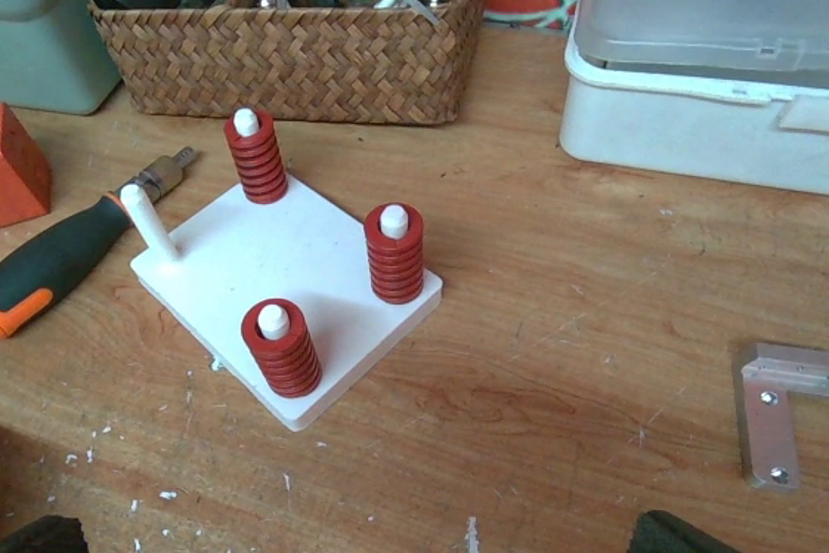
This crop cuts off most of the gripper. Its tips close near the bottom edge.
<question>How far is the large red coil spring @ column 288, row 361 in front of your fingers, counting only the direction they point? Answer in mm.</question>
<answer>164 mm.</answer>
<question>Does the hand's line of travel pass the large red coil spring @ column 288, row 361 at a distance of 30 mm or less?</question>
<answer>No.</answer>
